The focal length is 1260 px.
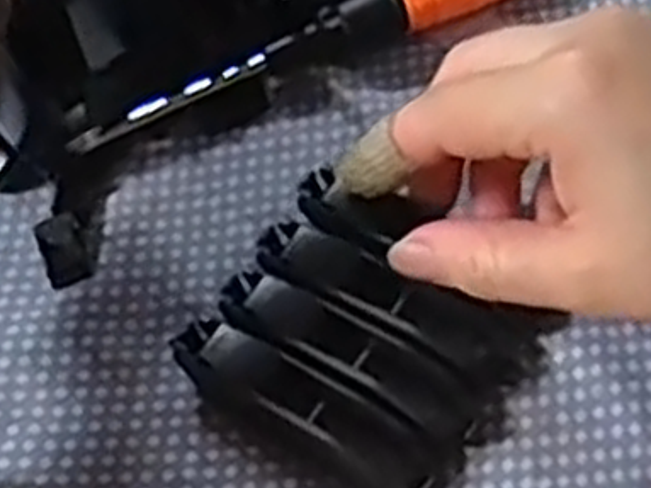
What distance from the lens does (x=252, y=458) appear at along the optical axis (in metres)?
0.33

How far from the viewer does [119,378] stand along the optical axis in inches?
13.33

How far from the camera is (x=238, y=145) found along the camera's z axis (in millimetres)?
371

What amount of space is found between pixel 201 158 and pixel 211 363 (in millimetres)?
72

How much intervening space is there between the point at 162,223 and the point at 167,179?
15 millimetres

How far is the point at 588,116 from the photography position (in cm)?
27.7

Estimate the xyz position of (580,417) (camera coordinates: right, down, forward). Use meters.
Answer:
(0.066, 0.045, 0.326)

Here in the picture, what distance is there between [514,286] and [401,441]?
49 millimetres

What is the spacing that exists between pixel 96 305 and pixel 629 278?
0.483 feet

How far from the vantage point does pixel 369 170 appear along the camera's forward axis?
0.32 meters

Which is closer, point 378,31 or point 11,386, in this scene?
point 11,386

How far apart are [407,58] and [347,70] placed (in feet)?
0.06

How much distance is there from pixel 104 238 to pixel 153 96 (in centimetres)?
4.6

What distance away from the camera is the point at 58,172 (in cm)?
36.4

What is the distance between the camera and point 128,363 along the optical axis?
1.116ft

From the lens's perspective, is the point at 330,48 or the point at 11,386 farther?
the point at 330,48

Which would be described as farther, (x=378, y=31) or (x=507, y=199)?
(x=378, y=31)

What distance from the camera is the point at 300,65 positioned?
14.93 inches

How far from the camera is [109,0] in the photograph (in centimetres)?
36.9

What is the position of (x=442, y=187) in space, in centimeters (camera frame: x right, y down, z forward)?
(3.2, -1.5, 34.1)

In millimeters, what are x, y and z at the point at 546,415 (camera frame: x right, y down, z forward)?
(58, 45, 327)
